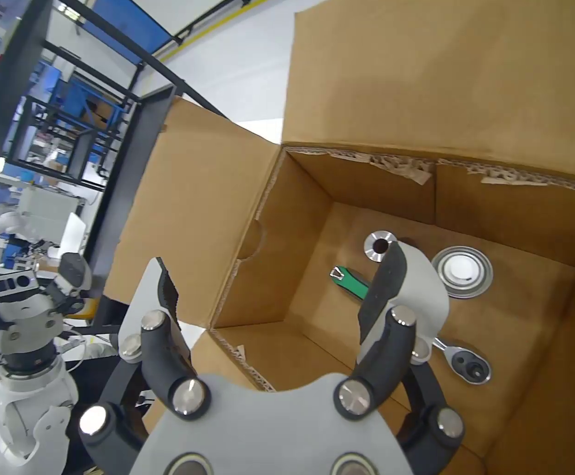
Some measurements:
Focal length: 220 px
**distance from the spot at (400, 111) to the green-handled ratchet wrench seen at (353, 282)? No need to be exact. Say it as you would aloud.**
twenty-one centimetres

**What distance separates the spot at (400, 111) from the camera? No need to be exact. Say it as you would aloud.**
seventeen centimetres

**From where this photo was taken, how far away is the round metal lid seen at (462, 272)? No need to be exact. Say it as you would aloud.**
twenty-six centimetres

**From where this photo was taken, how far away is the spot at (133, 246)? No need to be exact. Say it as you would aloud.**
twenty-two centimetres

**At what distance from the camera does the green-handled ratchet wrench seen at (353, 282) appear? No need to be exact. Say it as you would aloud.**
thirty-one centimetres

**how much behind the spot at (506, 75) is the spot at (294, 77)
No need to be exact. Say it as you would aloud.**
ten centimetres

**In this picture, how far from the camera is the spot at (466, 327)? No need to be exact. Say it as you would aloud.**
twenty-five centimetres

